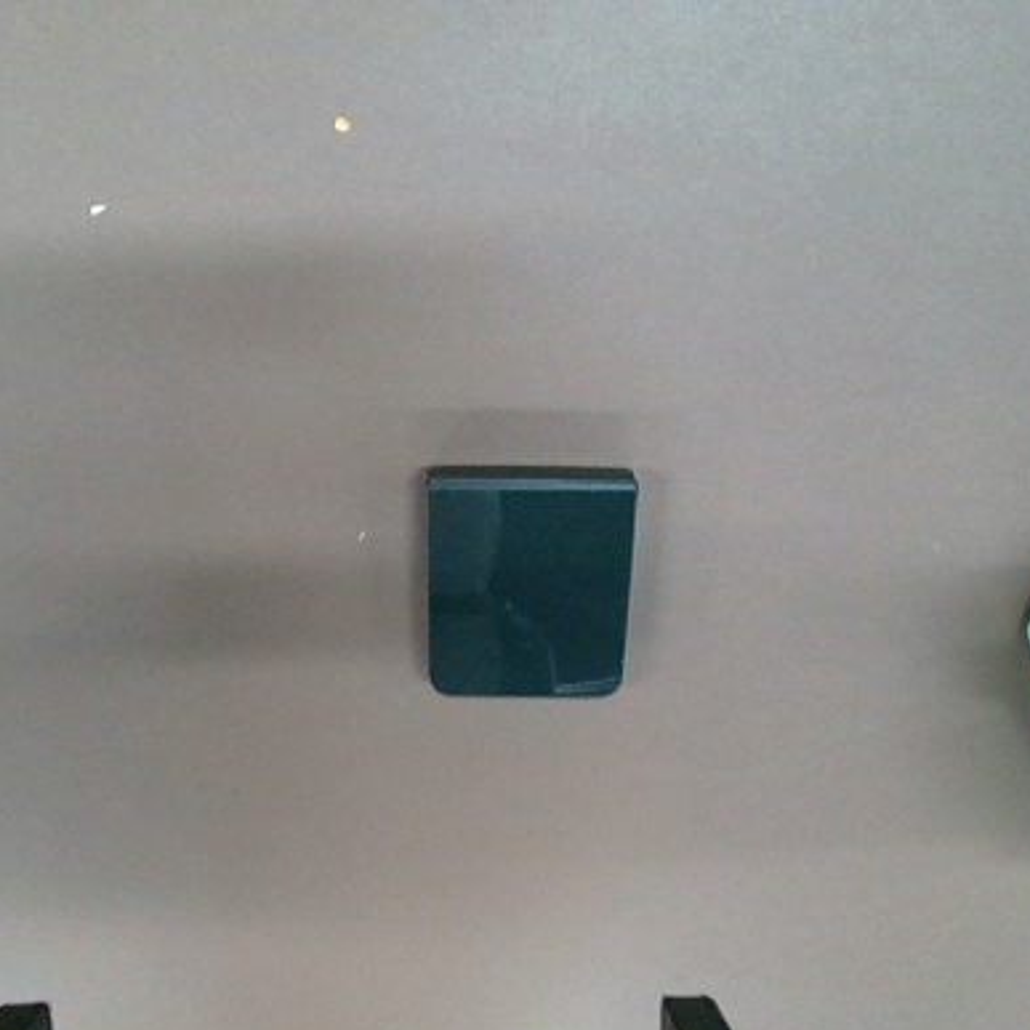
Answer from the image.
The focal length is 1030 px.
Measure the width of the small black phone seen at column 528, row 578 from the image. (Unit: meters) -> Approx. 0.072 meters
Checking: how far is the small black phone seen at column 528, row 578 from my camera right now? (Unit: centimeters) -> Approx. 36.1 centimeters
